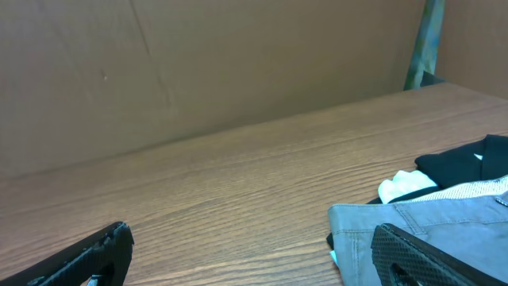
**Which way, and how far, should the hand shift sideways to be centered on the grey trousers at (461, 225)?
a: 206 mm left
b: 206 mm right**
b

**Looking at this photo, what's the depth of the grey trousers?
a: 380 mm
b: 252 mm
c: 573 mm**
b

